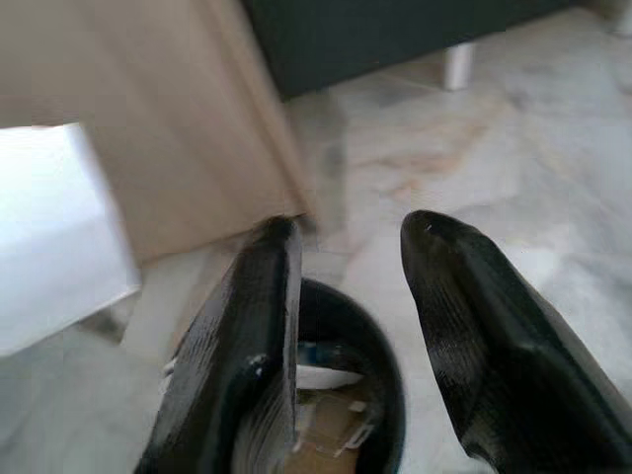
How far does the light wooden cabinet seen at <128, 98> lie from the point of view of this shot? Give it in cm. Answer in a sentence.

From where the picture was taken, the light wooden cabinet seen at <128, 98> is about 45.7 cm away.

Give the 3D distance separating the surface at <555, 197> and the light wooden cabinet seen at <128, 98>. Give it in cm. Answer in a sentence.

The Euclidean distance from the surface at <555, 197> to the light wooden cabinet seen at <128, 98> measures 78.7 cm.

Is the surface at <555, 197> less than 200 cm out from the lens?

yep

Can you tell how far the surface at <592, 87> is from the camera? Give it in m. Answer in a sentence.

The camera is separated from the surface at <592, 87> by 0.854 m.

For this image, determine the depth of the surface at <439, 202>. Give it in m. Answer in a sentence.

From where the picture was taken, the surface at <439, 202> is about 0.833 m away.

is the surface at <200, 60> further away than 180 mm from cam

yep

